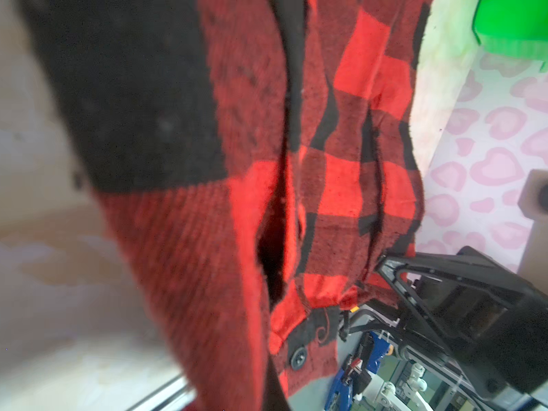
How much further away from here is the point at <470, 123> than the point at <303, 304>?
approx. 16.5 inches
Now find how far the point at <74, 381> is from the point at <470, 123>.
approx. 28.3 inches
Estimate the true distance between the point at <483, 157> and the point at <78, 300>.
approx. 27.7 inches
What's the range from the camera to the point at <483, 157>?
approx. 21.5 inches
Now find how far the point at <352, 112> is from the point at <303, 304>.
approx. 4.3 inches
